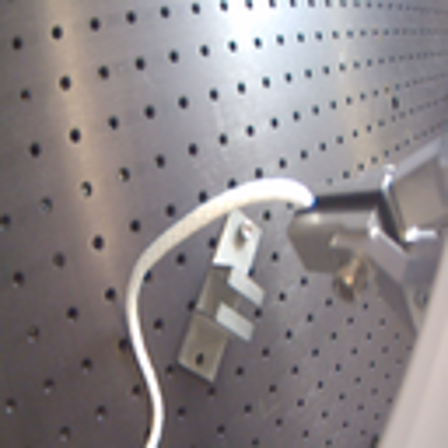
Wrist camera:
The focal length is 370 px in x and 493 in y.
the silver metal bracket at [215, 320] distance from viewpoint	8.8 inches
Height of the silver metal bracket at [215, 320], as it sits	1.1 inches
